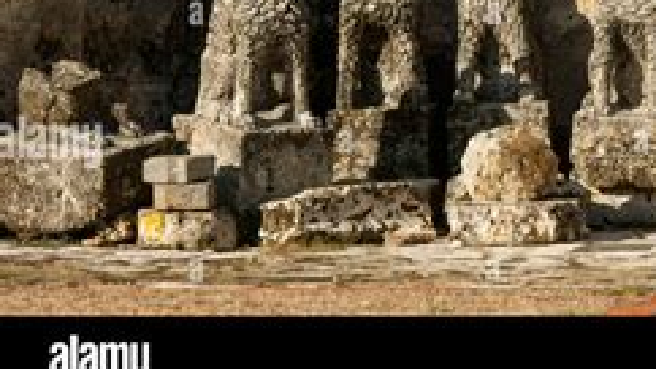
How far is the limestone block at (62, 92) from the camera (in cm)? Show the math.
Opposite edges: (16, 92), (106, 92)
True size ≈ 34.7 cm
Apparent size = 106 - 16 = 90 px
Focal length ≈ 3130 px
Depth = focal length · true size / apparent size = 3130 · 34.7 / 90 = 1206.8 cm
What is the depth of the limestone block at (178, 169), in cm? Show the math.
Opposite edges: (141, 169), (215, 168)
True size ≈ 26.9 cm
Apparent size = √((215 - 141)² + (169 - 168)²) = 74 px
Depth = focal length · true size / apparent size = 3130 · 26.9 / 74 = 1137.8 cm
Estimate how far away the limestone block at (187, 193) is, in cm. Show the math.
Opposite edges: (151, 198), (216, 195)
True size ≈ 23.8 cm
Apparent size = √((216 - 151)² + (198 - 195)²) = 65 px
Depth = focal length · true size / apparent size = 3130 · 23.8 / 65 = 1146.1 cm
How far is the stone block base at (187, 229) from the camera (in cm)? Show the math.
Opposite edges: (136, 229), (237, 230)
True size ≈ 36.9 cm
Apparent size = √((237 - 136)² + (230 - 229)²) = 101 px
Depth = focal length · true size / apparent size = 3130 · 36.9 / 101 = 1143.5 cm
